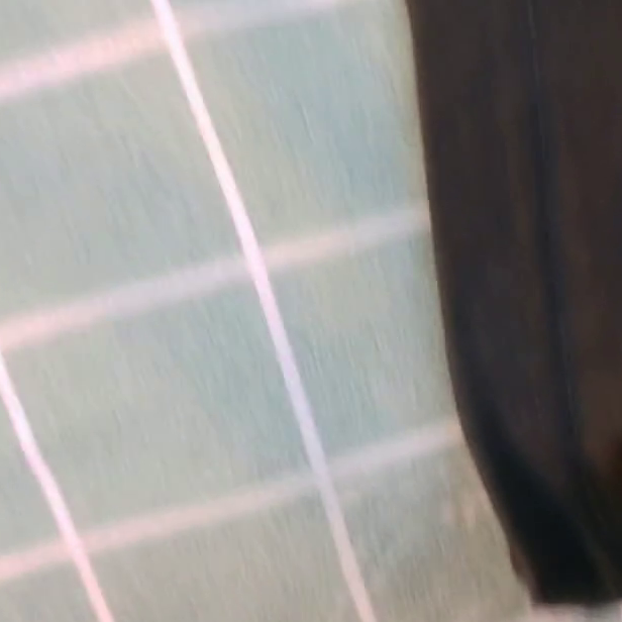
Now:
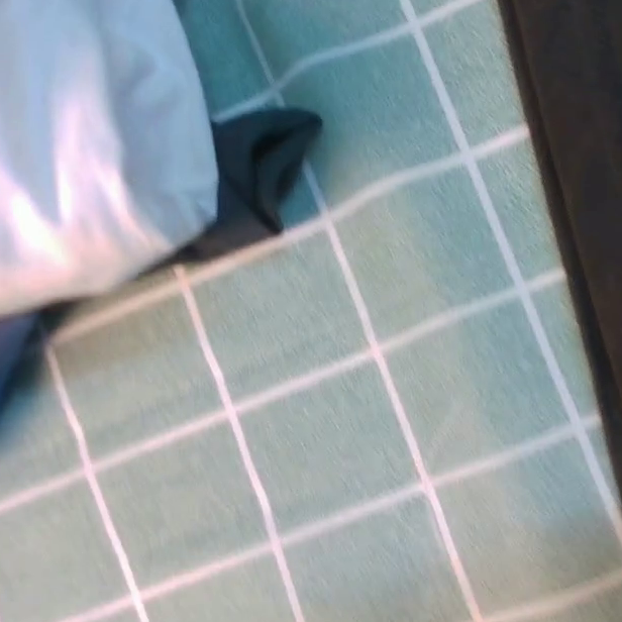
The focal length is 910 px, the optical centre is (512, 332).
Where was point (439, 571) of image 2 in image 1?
out of view
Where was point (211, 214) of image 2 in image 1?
out of view
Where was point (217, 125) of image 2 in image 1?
out of view
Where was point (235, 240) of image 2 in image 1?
out of view
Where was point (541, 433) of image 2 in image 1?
out of view
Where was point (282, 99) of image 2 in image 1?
out of view
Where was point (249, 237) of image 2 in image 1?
out of view
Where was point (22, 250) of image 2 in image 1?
out of view
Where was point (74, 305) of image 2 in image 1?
out of view
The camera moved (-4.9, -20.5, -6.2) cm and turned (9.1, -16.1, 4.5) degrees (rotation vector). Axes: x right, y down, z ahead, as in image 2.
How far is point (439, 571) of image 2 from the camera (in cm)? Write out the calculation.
Match in image 1: out of view, so can't triangulate
Estimated depth ≈ 24.5 cm
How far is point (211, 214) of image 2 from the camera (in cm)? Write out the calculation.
Match in image 1: out of view, so can't triangulate
Estimated depth ≈ 24.0 cm
